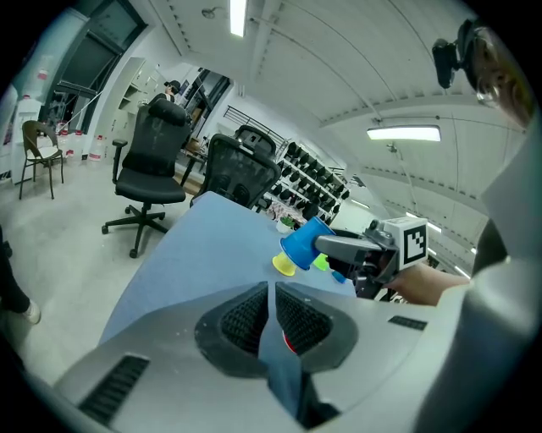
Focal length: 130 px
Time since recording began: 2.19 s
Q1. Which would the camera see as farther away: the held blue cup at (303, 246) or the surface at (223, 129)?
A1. the surface at (223, 129)

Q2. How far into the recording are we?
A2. 2.19 s

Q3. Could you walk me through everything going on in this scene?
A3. A wide-angle camera looks over a gripper's jaws at a blue-grey table in a bright, white-walled room. Another gripper with a black-and-white marker on it holds a blue cup above the table, near yellow and green items. Black office chairs, a brown chair and shelves full of dark objects stand in the background.

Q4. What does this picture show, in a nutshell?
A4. It shows a gripper's view of a table in a workshop-like room, where a second gripper is holding a blue cup over some colourful items.

